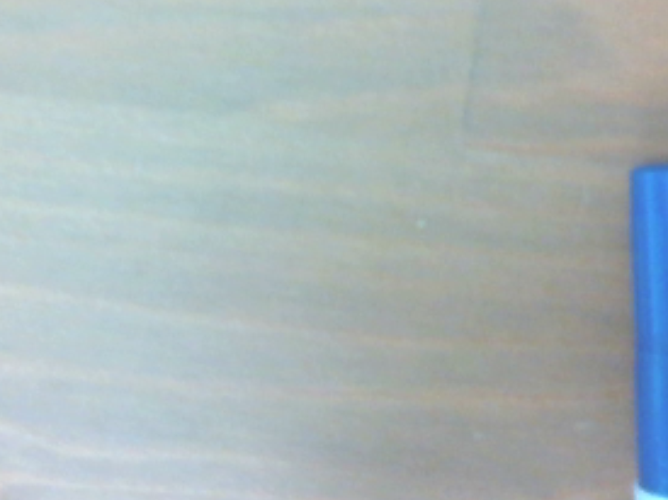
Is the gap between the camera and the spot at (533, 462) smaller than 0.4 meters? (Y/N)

Y

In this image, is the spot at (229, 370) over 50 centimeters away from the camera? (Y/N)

N

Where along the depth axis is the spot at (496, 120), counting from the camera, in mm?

~196 millimeters

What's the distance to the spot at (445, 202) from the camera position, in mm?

~198 millimeters

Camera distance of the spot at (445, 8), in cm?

~19.4 centimeters

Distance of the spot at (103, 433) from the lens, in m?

~0.205 meters

